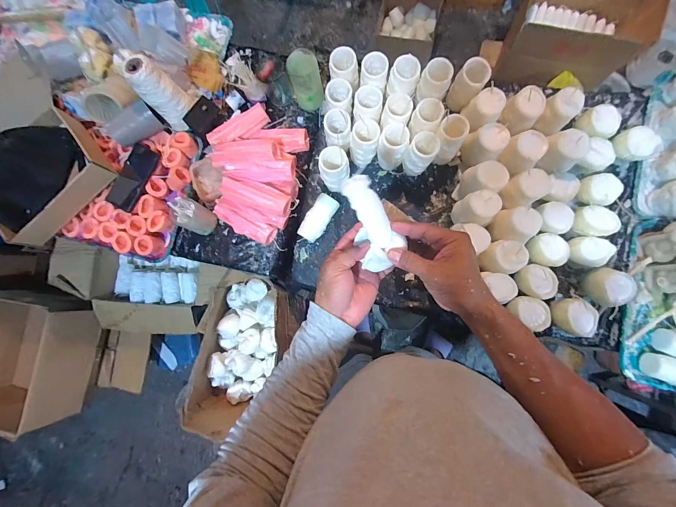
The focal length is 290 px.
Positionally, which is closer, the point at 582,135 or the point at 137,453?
the point at 582,135

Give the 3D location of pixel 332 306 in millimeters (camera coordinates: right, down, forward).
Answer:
(-6, 67, 370)

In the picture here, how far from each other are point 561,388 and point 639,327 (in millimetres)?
492

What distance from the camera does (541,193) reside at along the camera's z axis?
593mm

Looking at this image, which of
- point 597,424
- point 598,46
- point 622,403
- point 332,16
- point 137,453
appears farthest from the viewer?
point 332,16

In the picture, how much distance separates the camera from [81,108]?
732 mm

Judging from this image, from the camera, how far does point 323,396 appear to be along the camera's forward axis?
0.376 m

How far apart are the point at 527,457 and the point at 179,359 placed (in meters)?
1.329

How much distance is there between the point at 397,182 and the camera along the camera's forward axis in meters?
0.712

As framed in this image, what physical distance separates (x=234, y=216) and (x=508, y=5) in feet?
5.582

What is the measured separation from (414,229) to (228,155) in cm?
49.8

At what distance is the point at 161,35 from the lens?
2.330ft

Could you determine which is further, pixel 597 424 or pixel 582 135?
pixel 582 135

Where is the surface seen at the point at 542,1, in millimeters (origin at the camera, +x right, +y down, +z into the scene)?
(749, -924, 1067)

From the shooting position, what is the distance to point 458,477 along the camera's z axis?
0.213 m

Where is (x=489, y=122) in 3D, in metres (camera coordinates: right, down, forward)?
(0.322, -0.279, 0.619)

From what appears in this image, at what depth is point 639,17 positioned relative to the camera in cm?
92.3

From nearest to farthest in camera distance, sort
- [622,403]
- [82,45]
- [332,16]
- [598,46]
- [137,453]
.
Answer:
[82,45] < [598,46] < [622,403] < [137,453] < [332,16]

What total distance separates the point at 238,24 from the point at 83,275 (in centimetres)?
152.7

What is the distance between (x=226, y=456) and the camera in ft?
1.078

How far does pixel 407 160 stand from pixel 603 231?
42.2 cm

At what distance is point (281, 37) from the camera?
1592mm

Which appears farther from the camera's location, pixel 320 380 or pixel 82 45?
pixel 82 45
